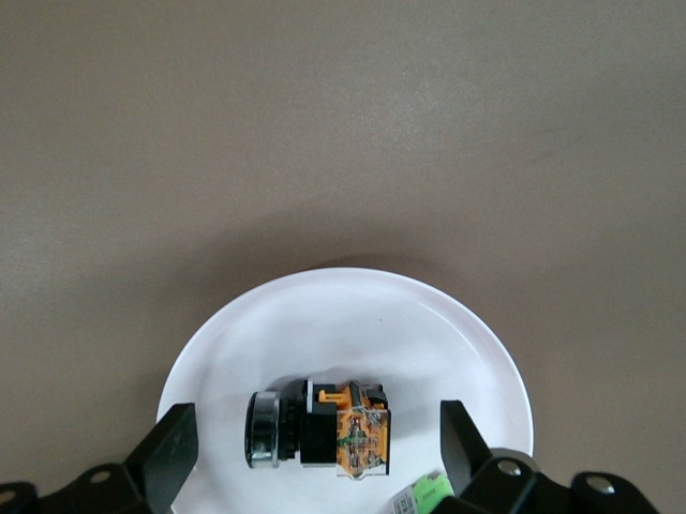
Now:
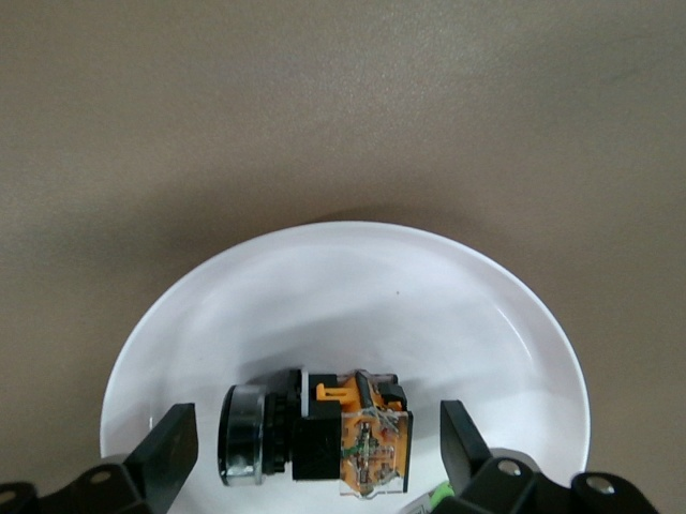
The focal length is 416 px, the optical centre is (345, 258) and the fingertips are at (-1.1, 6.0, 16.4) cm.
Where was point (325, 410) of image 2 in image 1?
[325, 409]
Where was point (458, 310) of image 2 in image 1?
[428, 333]
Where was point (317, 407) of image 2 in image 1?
[319, 406]
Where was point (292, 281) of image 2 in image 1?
[300, 311]
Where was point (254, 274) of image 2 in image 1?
[272, 307]
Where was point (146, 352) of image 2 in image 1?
[190, 368]
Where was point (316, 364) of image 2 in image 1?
[320, 376]
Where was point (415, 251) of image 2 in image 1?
[394, 288]
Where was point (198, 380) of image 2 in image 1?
[229, 388]
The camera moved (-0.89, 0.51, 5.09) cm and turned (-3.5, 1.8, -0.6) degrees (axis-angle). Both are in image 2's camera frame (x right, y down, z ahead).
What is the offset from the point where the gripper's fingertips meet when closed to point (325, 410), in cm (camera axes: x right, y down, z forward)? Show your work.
Match in image 1: (325, 409)
Lens distortion: small
With the camera's turn undone = (325, 409) rotated by (3.5, -1.8, 0.6) degrees = (311, 381)
Parallax in y = 381 − 410 = -29 px
Pixels from centre = 381 − 258 = 123 px
Depth = (focal length × move down − pixels from centre × move ahead) / parallax = (416 × 0.51 − 123 × 5.09) / (-29) = (212.16 − 626.07) / (-29) = -413.91 / (-29) = 14.3 cm
Right of the camera = (x − centre x) × depth / focal length = (325 − 345) × 14.3 / 416 = -0.7 cm
Down from the camera = (y − centre y) × depth / focal length = (410 − 258) × 14.3 / 416 = 5.2 cm
Offset = (right, down, depth) − fingertips = (-0.7, 5.2, 14.3) − (-1.1, 6.0, 16.4) = (0.4, -0.8, -2.1) cm
Between the fingers? yes
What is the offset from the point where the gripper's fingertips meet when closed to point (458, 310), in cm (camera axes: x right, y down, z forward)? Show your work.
Match in image 1: (428, 333)
Lens distortion: small
With the camera's turn undone = (428, 333) rotated by (3.5, -1.8, 0.6) degrees = (413, 307)
Parallax in x = 413 − 458 = -45 px
Pixels from centre = 413 − 345 = 68 px
Depth = (focal length × move right − pixels from centre × move ahead) / parallax = (416 × (-0.89) − 68 × 5.09) / (-45) = (-370.24 − 346.12) / (-45) = -716.36 / (-45) = 15.9 cm
Right of the camera = (x − centre x) × depth / focal length = (458 − 345) × 15.9 / 416 = 4.3 cm
Down from the camera = (y − centre y) × depth / focal length = (310 − 258) × 15.9 / 416 = 2.0 cm
Offset = (right, down, depth) − fingertips = (4.3, 2.0, 15.9) − (-1.1, 6.0, 16.4) = (5.4, -4.0, -0.5) cm
Between the fingers? no
